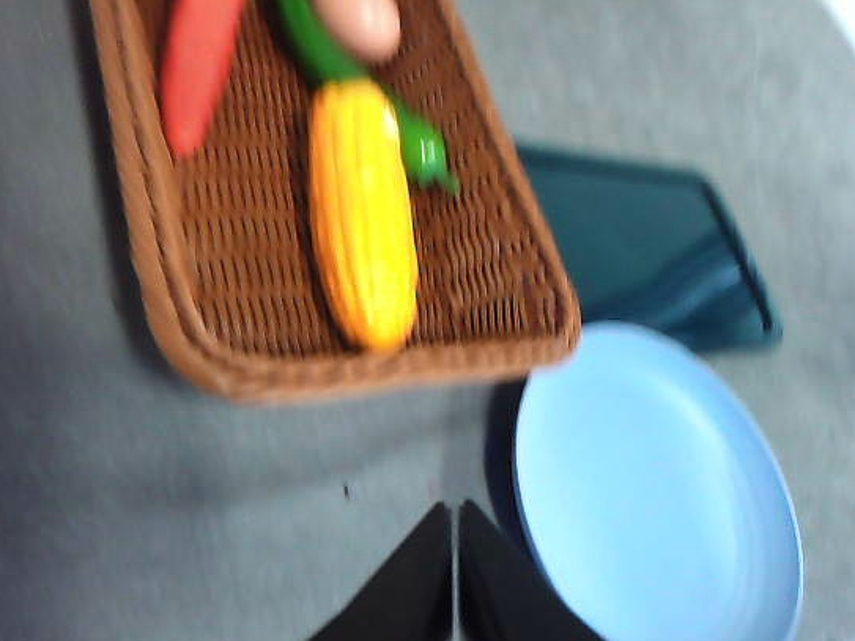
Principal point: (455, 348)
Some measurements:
Question: Measured from the gripper fingertips, where does the corn sit? Use mm and the camera axes x forward, y right, z down, and give x, y, z.
Answer: (194, -42, -93)

Question: In the camera's frame, with x forward, y right, z down, what is the (x, y, z) position of the carrot in mm?
Answer: (329, -119, -137)

